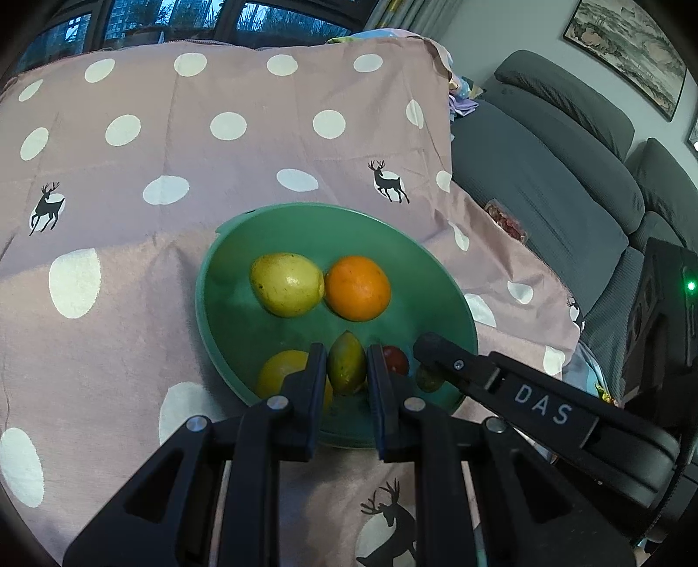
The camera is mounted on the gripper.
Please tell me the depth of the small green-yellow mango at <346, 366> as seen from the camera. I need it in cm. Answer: 11.7
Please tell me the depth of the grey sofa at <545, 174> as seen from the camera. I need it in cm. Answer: 52.2
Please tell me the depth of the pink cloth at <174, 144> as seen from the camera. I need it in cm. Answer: 31.3
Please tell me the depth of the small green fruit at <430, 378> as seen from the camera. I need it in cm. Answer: 13.5
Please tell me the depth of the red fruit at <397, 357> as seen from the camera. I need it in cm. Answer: 21.6
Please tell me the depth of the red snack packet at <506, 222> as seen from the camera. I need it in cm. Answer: 49.9
